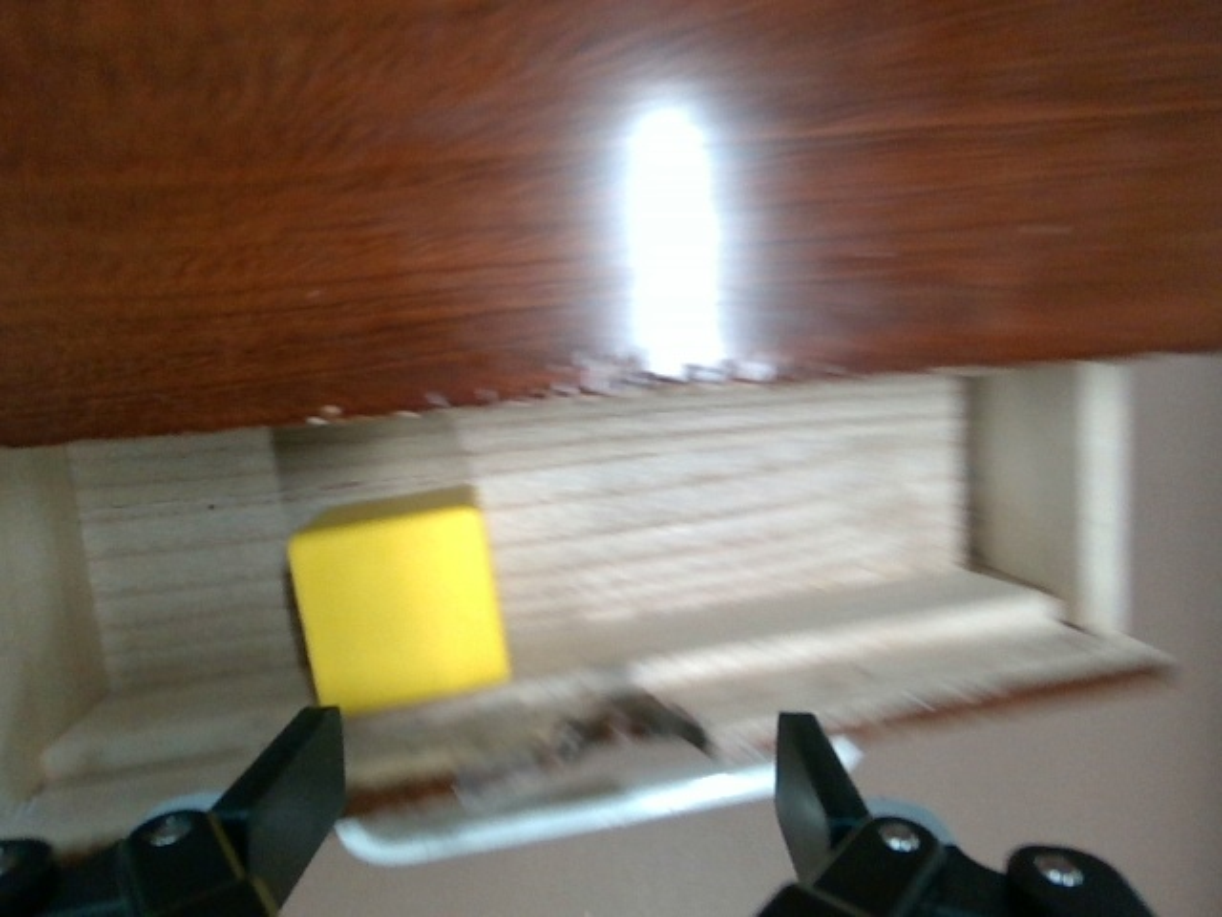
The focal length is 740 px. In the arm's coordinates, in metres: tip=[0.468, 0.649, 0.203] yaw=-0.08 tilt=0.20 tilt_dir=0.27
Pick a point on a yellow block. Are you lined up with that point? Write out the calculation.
Yellow block: at (392, 574)
Spot straight below the gripper: (539, 646)
Gap right in the image ≈ -0.041 m
Gap up in the image ≈ 0.030 m
Image right, in the arm's axes = (cos(yaw), sin(yaw)) = (cos(-0.08), sin(-0.08)) = (0.997, -0.080)
Image up, in the arm's axes = (-sin(yaw), cos(yaw)) = (0.080, 0.997)
Move = gap right × image right + gap up × image up = -0.041 × (0.997, -0.080) + 0.030 × (0.080, 0.997) = (-0.038, 0.033) m
Target = tip + move = (0.468, 0.649) + (-0.038, 0.033) = (0.430, 0.682) m
Length of the move = √((-0.038)² + 0.033²) = 0.050 m
Lined up (within 0.02 m)? 0.050 ≥ 0.02, so no
